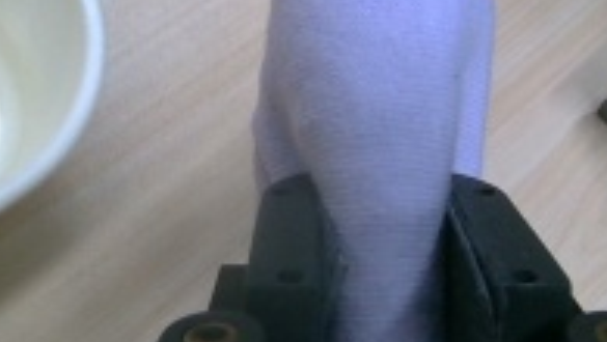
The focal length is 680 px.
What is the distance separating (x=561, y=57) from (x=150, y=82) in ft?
0.489

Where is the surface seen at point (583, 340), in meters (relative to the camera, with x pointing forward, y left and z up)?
(0.069, -0.029, -0.017)

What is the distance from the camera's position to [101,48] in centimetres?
9.4

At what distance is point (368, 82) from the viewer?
8.8 centimetres

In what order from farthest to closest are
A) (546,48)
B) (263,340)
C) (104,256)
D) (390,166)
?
(546,48) → (104,256) → (390,166) → (263,340)

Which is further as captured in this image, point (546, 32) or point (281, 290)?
point (546, 32)

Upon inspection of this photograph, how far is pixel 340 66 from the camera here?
8.8 centimetres

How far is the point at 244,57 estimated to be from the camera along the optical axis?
0.189 metres

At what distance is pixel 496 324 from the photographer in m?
0.076

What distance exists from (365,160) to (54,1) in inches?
2.08

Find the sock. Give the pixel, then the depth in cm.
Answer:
(378, 79), 8.8 cm

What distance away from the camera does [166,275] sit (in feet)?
0.571

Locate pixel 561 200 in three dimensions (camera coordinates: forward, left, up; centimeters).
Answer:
(23.6, -9.1, -1.0)

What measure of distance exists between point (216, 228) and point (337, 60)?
10.1 cm

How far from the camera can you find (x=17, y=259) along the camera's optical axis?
0.159m

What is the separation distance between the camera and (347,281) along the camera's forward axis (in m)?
0.092

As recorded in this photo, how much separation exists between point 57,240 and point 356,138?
10.2 centimetres

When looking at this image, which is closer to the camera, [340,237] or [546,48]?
[340,237]
